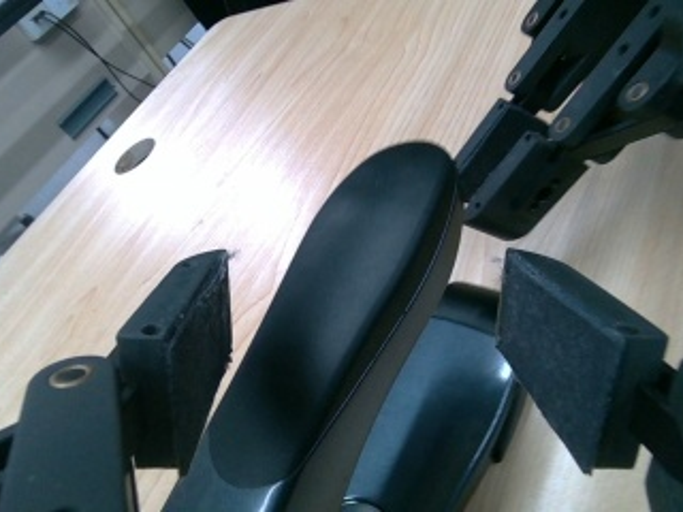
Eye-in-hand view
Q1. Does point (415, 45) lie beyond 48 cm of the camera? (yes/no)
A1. No.

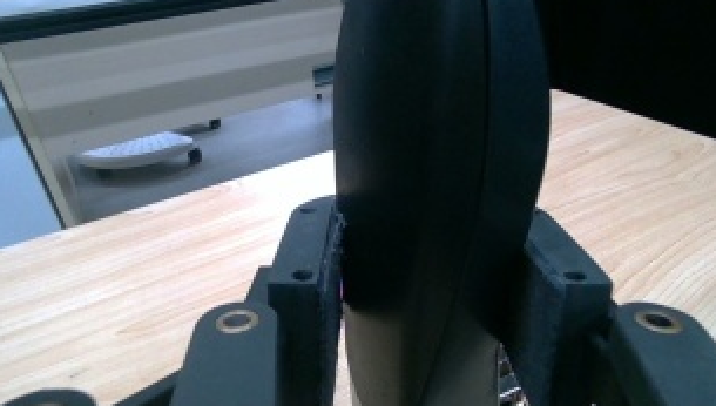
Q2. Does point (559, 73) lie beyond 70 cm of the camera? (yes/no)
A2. Yes.

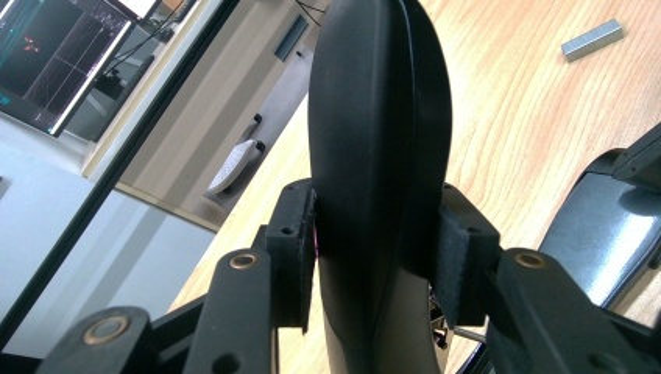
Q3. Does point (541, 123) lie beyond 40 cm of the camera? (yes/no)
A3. No.

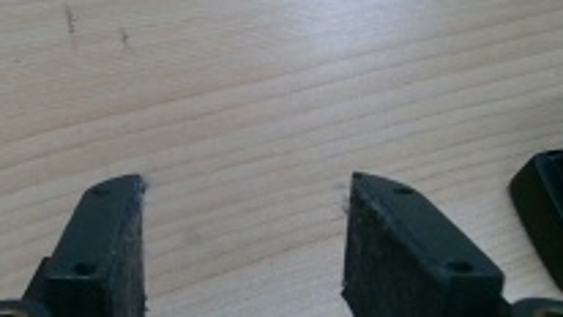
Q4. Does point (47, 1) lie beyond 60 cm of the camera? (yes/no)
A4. No.

